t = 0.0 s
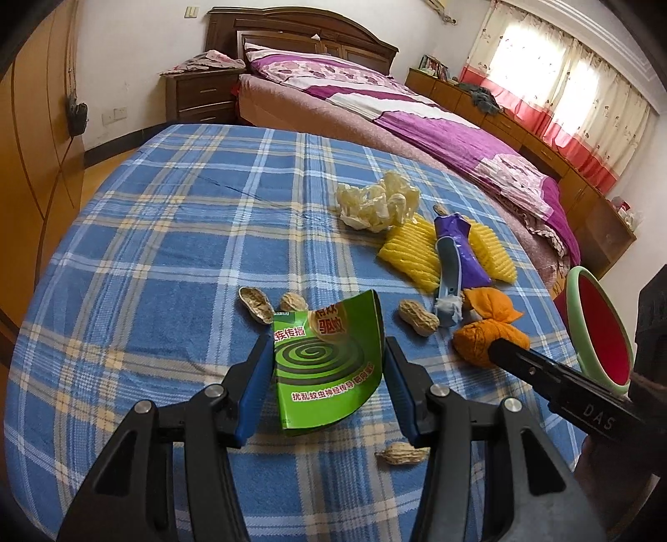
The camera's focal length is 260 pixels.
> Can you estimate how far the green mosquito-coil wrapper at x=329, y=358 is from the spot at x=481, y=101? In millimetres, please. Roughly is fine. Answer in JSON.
{"result_mm": 3271}
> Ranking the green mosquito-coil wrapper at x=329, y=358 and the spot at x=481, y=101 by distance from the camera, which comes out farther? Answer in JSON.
{"result": "spot at x=481, y=101"}
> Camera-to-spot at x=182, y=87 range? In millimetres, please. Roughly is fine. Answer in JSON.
{"result_mm": 960}
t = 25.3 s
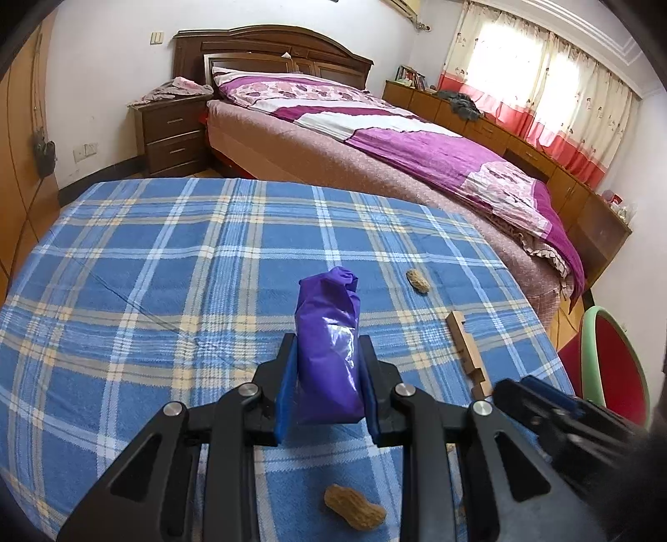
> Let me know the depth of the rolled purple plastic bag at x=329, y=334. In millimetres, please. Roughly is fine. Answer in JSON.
{"result_mm": 112}
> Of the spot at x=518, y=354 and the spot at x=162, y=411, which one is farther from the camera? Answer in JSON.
{"result": "spot at x=518, y=354"}
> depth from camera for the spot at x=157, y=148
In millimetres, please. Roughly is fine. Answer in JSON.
{"result_mm": 1061}
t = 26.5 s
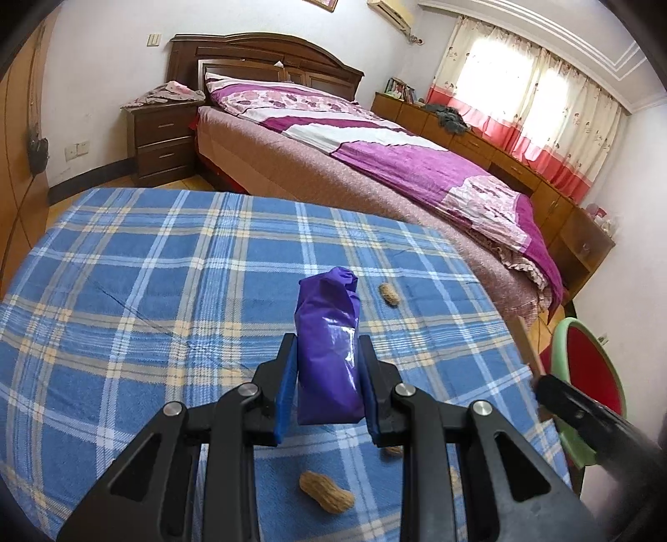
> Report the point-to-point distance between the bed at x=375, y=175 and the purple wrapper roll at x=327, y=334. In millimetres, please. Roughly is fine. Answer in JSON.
{"result_mm": 762}
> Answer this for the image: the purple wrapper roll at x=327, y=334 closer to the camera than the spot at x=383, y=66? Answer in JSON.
{"result": true}
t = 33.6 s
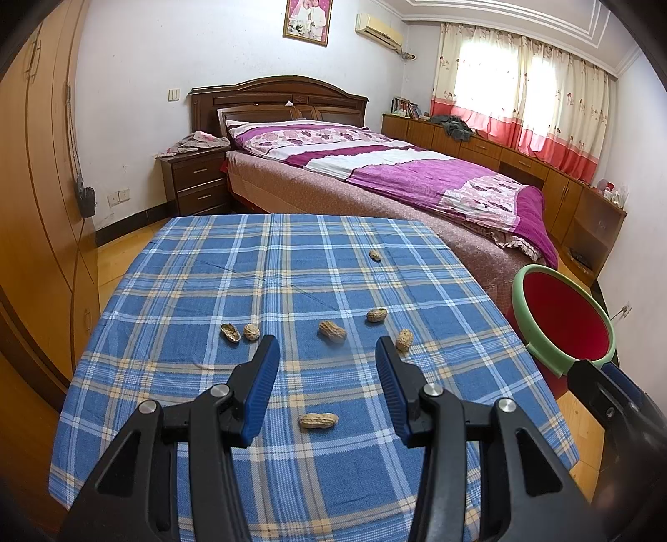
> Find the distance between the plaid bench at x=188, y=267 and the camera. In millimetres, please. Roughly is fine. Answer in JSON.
{"result_mm": 340}
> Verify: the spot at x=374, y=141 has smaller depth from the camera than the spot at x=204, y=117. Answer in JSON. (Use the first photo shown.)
{"result": true}
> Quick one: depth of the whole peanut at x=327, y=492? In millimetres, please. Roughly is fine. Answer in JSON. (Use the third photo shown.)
{"result_mm": 97}
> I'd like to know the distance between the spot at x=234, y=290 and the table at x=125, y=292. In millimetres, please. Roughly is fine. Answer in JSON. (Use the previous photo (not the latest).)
{"result_mm": 95}
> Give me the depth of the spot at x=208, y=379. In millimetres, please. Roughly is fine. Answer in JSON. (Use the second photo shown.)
{"result_mm": 121}
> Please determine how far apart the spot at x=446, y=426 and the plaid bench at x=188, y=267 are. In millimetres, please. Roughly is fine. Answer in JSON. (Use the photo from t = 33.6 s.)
{"result_mm": 377}
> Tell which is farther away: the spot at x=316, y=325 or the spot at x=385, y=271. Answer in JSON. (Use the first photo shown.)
{"result": "spot at x=385, y=271"}
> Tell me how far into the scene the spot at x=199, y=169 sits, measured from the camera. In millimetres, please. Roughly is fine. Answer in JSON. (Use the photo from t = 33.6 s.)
{"result_mm": 1431}
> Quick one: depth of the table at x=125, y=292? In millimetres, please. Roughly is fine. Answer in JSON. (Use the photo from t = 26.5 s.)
{"result_mm": 156}
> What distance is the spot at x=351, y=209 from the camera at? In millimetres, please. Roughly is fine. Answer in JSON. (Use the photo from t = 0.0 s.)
{"result_mm": 217}
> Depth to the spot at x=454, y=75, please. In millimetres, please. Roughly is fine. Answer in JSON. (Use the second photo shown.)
{"result_mm": 2159}
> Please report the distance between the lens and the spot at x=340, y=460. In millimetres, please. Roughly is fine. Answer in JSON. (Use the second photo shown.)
{"result_mm": 107}
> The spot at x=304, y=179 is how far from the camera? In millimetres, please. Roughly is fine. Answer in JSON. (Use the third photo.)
{"result_mm": 852}
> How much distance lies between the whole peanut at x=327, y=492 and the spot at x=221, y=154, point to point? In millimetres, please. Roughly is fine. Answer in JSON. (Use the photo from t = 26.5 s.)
{"result_mm": 1373}
